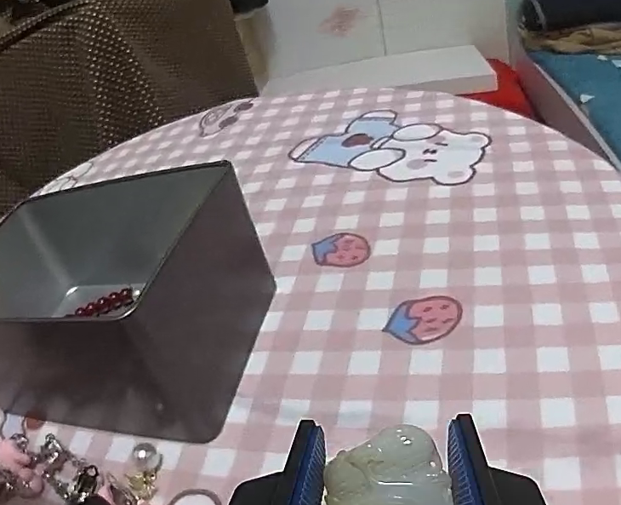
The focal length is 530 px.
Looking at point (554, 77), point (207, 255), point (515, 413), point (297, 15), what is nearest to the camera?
point (515, 413)

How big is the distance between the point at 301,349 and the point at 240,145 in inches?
9.05

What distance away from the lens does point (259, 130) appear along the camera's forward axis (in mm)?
419

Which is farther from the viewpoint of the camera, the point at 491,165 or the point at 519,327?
the point at 491,165

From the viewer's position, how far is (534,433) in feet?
0.52

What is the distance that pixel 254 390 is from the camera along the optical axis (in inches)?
8.19

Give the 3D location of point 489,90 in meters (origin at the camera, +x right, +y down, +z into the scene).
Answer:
(0.444, -0.424, 1.250)

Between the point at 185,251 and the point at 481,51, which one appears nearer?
the point at 185,251

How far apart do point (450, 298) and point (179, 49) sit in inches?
36.01

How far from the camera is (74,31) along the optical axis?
781 mm

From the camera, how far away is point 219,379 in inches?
7.79

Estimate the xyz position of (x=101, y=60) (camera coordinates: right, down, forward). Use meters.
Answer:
(-0.359, -0.327, 0.803)

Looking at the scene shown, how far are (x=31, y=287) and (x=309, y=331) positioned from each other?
169 millimetres

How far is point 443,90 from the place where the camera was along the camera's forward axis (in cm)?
128.1

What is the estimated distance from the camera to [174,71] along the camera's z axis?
945 mm

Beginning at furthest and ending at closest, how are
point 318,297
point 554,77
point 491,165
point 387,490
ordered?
point 554,77 → point 491,165 → point 318,297 → point 387,490

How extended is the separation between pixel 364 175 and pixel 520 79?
1313mm

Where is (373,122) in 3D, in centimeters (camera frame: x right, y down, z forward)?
(4.5, -9.7, 38.1)

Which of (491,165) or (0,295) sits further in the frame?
(491,165)

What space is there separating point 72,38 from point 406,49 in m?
1.04

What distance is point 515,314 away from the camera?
20.2cm

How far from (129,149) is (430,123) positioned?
282 mm

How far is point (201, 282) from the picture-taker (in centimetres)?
19.2
